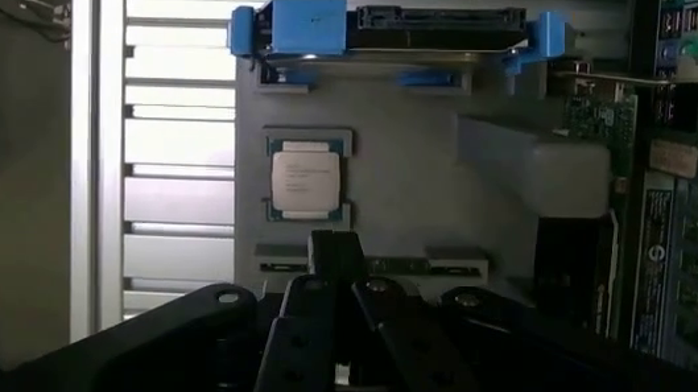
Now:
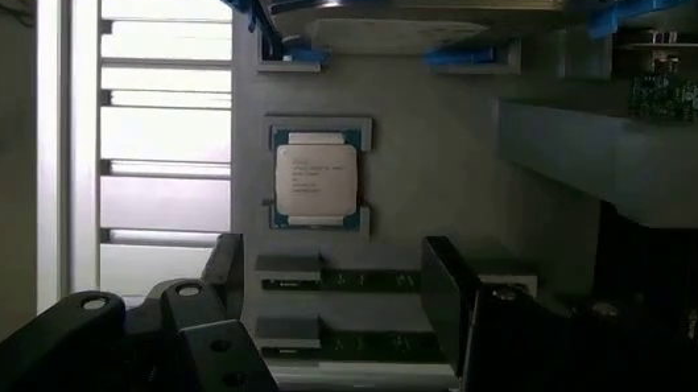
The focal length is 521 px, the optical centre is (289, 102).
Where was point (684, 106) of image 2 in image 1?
[599, 122]
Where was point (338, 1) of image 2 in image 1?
[314, 55]
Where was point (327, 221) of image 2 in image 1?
[315, 215]
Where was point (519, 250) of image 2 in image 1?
[476, 240]
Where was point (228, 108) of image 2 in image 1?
[233, 121]
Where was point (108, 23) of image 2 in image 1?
[131, 48]
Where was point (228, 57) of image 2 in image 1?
[233, 78]
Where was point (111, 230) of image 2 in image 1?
[133, 223]
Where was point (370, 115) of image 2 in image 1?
[350, 127]
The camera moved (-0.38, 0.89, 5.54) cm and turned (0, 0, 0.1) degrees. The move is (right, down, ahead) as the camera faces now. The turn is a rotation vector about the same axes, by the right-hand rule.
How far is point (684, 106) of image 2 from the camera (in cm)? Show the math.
Same point in image 1: (599, 122)
Lens distortion: small
Without the rotation = (599, 122) rotated by (0, 0, -0.1) degrees = (599, 121)
Parallax in x = 599 - 684 = -85 px
Pixels from centre = 599 - 289 = 310 px
Depth = (focal length × move right - pixels from centre × move ahead) / parallax = (521 × (-0.38) - 310 × 5.54) / (-85) = (-197.98 - 1717.4) / (-85) = -1915.38 / (-85) = 22.5 cm
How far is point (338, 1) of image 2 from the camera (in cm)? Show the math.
Same point in image 1: (314, 55)
Lens distortion: small
Without the rotation = (314, 55) rotated by (0, 0, -0.1) degrees = (314, 55)
Parallax in y = 55 - 1 = 54 px
Pixels from centre = 55 - 102 = -47 px
Depth = (focal length × move down - pixels from centre × move ahead) / parallax = (521 × 0.89 - (-47) × 5.54) / 54 = (463.69 - (-260.38)) / 54 = 724.07 / 54 = 13.4 cm
